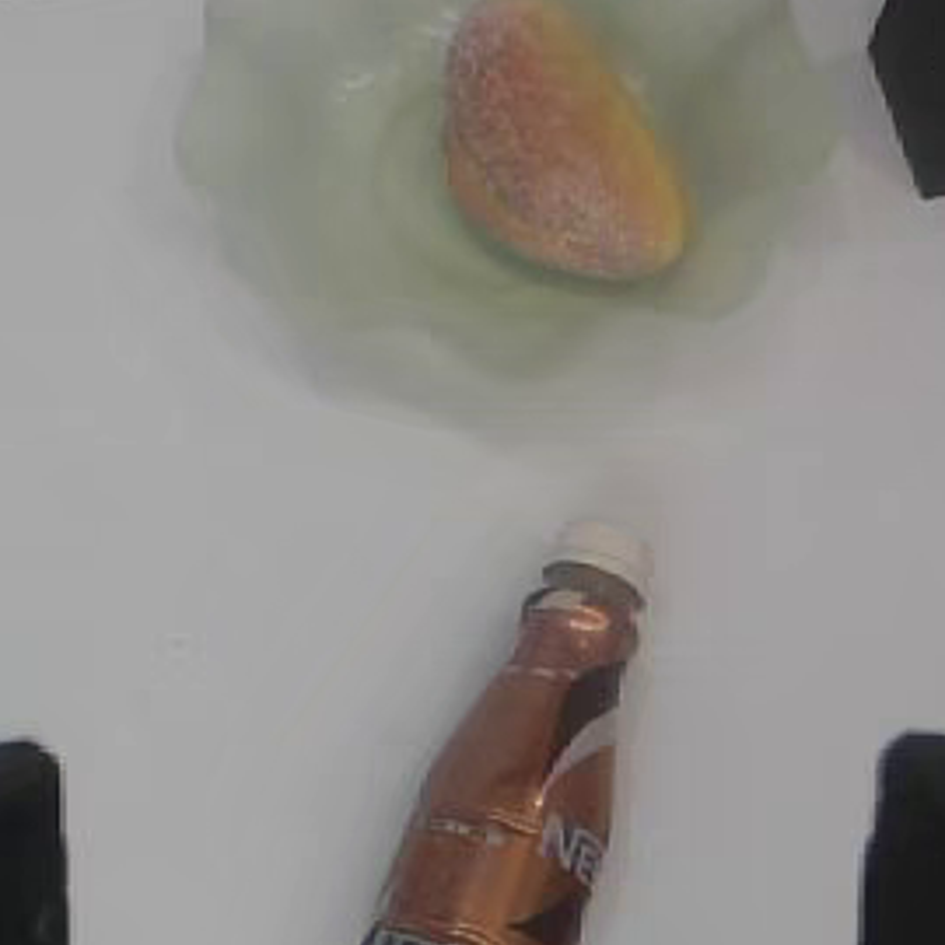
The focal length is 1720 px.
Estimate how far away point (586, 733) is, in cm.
49.5
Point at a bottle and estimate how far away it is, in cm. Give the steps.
Pixel: (474, 939)
Edge pixels: (434, 765), (608, 830)
Size in pixels = √((608 − 434)² + (830 − 765)²) = 186 px
Real size ≈ 5.2 cm
Distance from the camera = focal length × real size / size in pixels = 1720 × 5.2 / 186 = 48.1 cm
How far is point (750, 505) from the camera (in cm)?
57.9
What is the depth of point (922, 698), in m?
0.550
